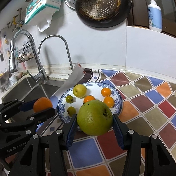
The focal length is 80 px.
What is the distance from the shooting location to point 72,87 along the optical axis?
0.35 metres

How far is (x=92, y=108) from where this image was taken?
96 millimetres

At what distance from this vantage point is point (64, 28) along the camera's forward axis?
344 mm

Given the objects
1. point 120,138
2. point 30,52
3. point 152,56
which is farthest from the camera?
point 30,52

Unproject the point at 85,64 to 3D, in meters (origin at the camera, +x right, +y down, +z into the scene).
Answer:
(-0.017, -0.124, 0.431)

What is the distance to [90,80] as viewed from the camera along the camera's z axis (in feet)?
1.29

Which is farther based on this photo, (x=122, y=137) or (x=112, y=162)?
(x=112, y=162)

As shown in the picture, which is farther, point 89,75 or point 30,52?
point 30,52

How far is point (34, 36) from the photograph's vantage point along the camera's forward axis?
1.500 feet

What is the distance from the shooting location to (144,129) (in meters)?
0.17

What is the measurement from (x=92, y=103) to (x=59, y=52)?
0.47 m

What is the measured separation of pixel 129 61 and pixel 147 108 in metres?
0.21

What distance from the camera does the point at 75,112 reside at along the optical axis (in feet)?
0.79

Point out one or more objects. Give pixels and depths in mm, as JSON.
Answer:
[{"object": "big green apple", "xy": [94, 117], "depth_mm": 89}]

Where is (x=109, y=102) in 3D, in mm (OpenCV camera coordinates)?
(63, 41, 236)

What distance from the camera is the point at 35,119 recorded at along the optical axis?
0.340 ft

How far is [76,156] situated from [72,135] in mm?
122

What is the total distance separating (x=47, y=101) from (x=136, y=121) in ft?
0.75
